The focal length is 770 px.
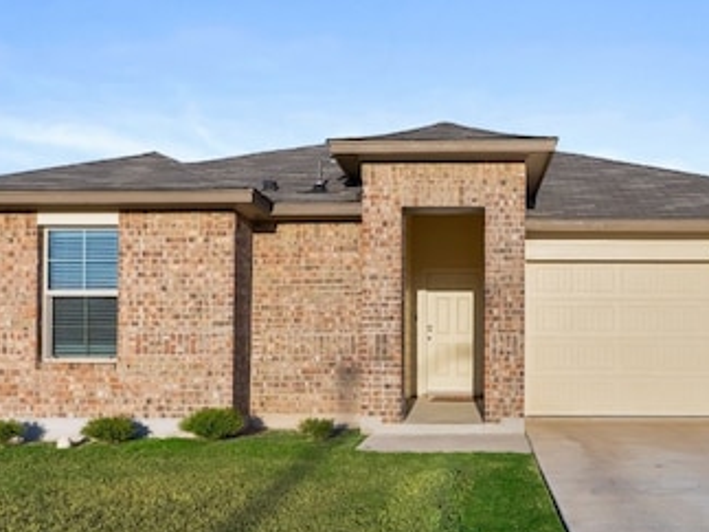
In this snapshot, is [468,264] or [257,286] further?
[468,264]

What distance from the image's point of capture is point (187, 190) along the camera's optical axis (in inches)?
394

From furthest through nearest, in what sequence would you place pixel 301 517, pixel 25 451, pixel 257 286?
pixel 257 286 → pixel 25 451 → pixel 301 517

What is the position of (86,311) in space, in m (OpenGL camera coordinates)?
(-3.41, -0.61, -10.40)

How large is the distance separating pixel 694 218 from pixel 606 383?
9.13 feet

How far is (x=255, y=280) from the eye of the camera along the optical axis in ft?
36.1

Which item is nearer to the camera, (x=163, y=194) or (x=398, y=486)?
(x=398, y=486)

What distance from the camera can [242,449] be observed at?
29.0ft

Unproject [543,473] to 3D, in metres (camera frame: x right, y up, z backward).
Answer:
(1.77, -1.95, -6.90)

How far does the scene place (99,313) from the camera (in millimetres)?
10372

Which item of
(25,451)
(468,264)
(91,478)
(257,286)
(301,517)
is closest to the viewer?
(301,517)

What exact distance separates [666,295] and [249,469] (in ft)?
22.9

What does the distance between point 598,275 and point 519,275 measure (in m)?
2.51

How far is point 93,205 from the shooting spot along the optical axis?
1026 cm

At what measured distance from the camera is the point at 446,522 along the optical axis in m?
5.17

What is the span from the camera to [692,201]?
11.8 metres

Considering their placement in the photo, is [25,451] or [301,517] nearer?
[301,517]

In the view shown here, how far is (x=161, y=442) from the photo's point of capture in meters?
9.55

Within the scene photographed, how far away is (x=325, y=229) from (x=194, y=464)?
13.5 ft

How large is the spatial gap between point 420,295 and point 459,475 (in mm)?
7283

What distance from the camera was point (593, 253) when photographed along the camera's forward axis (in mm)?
11354

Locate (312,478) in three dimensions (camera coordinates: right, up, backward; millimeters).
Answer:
(-373, -1947, -7001)

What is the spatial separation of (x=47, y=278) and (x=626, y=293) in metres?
8.11
